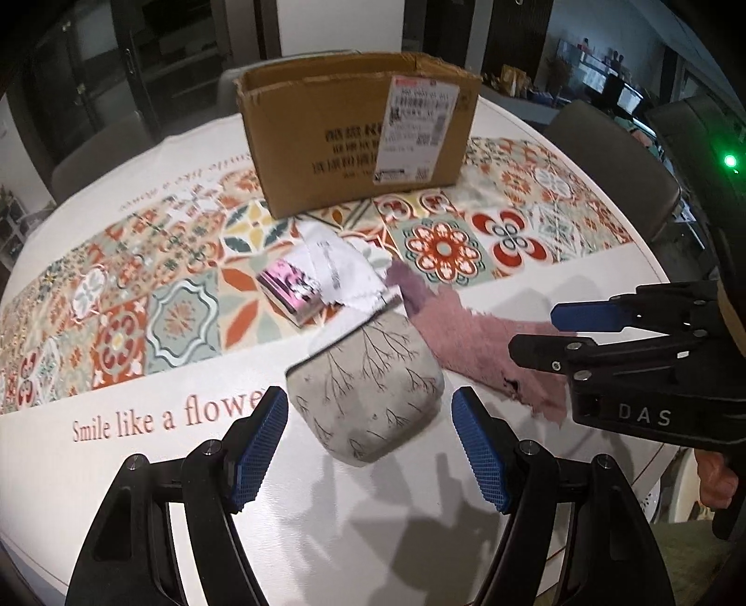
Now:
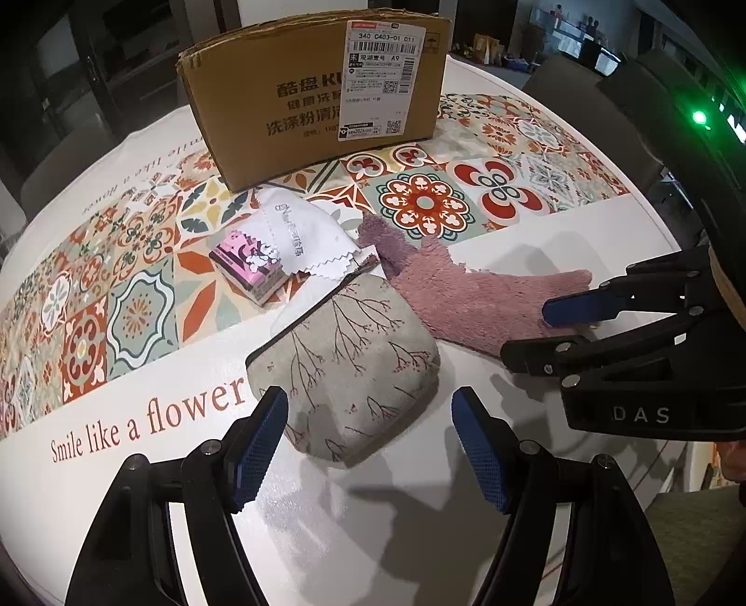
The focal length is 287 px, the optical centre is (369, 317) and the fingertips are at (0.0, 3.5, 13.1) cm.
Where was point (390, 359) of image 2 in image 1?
[406, 381]
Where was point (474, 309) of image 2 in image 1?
[475, 347]
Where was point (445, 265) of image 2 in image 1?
[456, 308]
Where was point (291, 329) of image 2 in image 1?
[327, 350]
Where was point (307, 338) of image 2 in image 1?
[340, 359]
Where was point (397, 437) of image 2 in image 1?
[406, 442]
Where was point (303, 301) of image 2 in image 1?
[337, 328]
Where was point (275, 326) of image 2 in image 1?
[313, 346]
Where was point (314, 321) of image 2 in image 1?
[347, 346]
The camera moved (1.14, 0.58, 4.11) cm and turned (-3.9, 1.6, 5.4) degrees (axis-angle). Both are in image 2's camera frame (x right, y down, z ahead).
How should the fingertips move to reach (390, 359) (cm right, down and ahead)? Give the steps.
Match in image 1: (406, 381)
Lens distortion: too large to triangulate
Estimated depth ≈ 14.2 cm
Right of the camera = (x − centre x) × depth / focal length = (390 − 369) × 14.2 / 287 = 1.0 cm
Down from the camera = (y − centre y) × depth / focal length = (359 − 317) × 14.2 / 287 = 2.1 cm
From the fingertips = (right, down, depth) − fingertips = (1.0, 2.1, 14.2) − (0.0, 3.5, 13.1) = (1.0, -1.4, 1.1) cm
Would the fingertips close on that exact spot? maybe
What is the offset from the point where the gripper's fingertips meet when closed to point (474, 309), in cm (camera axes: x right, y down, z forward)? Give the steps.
Match in image 1: (475, 347)
Lens distortion: small
Corrected for the turn = (475, 347) rotated by (3.9, -1.6, -5.4) degrees = (467, 318)
Parallax in y = 318 − 309 = 9 px, too small to triangulate
Estimated depth ≈ 16.7 cm
Right of the camera ≈ 6.4 cm
Down from the camera ≈ -0.5 cm
From the fingertips = (right, down, depth) − fingertips = (6.4, -0.5, 16.7) − (0.0, 3.5, 13.1) = (6.4, -4.0, 3.6) cm
Would the fingertips close on that exact spot? no
